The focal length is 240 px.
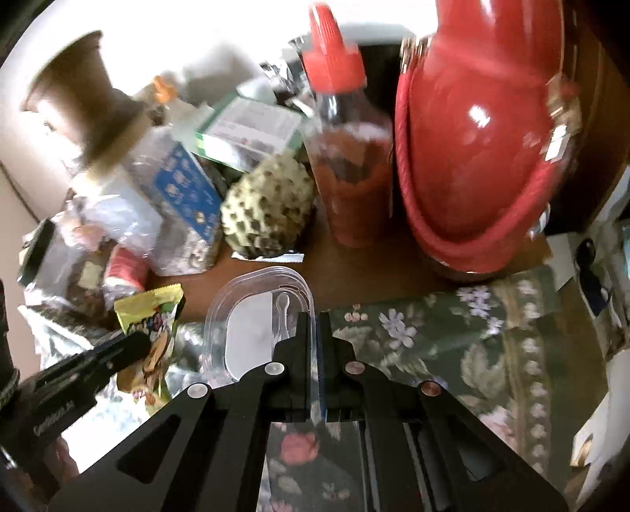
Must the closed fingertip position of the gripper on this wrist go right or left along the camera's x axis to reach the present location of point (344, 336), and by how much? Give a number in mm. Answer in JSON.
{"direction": "right", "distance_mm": 26}

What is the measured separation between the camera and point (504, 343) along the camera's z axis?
0.426ft

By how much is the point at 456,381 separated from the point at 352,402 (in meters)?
0.116

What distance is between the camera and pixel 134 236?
0.651 ft

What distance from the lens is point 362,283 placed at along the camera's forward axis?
0.602ft

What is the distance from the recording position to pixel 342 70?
0.097 m

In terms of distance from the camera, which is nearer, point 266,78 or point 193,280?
point 193,280

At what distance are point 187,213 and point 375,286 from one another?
178 mm

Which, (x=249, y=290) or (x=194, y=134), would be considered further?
(x=194, y=134)

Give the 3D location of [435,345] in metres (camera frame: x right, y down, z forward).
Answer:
(0.091, 0.060, 0.147)

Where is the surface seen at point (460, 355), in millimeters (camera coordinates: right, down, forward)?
(109, 67, 139)

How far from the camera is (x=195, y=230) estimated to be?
0.218 m

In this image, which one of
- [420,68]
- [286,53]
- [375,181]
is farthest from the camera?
[286,53]

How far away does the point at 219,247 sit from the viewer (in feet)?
0.808

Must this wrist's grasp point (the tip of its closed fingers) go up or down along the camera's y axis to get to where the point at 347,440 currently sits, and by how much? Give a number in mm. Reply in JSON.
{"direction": "down", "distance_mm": 87}

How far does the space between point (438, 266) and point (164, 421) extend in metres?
0.180

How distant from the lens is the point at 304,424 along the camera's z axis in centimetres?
14.5

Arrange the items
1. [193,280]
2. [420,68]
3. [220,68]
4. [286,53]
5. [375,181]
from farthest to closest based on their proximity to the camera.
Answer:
[220,68]
[286,53]
[193,280]
[375,181]
[420,68]

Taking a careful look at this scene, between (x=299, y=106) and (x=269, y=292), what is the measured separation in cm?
26.1

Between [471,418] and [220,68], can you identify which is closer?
[471,418]

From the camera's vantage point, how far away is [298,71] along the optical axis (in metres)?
0.286

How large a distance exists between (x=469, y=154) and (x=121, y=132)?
0.773ft

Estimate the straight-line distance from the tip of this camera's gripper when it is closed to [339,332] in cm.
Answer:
4.9

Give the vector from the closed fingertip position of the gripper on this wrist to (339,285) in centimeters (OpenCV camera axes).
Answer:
(2.4, -1.7, 5.9)

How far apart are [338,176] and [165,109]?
26.5 cm

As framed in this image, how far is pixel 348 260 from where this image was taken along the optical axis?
0.648ft

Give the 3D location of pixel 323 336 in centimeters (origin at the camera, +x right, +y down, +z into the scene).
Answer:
(0.7, 3.3, 10.0)
